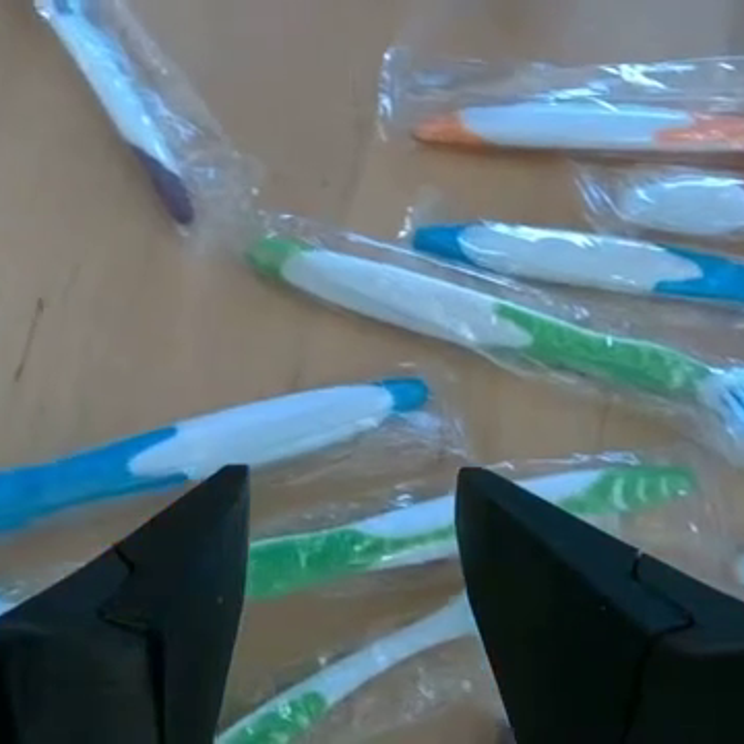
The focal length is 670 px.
Would pushing the blue-handled toothbrush at pixel (x=602, y=261) toward the green-and-white toothbrush at pixel (x=395, y=538) send it rightward in this image? no
Would pulling the blue-handled toothbrush at pixel (x=602, y=261) to the right bring it closer to the centre of the photo? no
In OpenGL-style texture coordinates with v = 0 at the bottom of the image, which has the smaller v, the green-and-white toothbrush at pixel (x=395, y=538) or the blue-handled toothbrush at pixel (x=602, y=261)? the green-and-white toothbrush
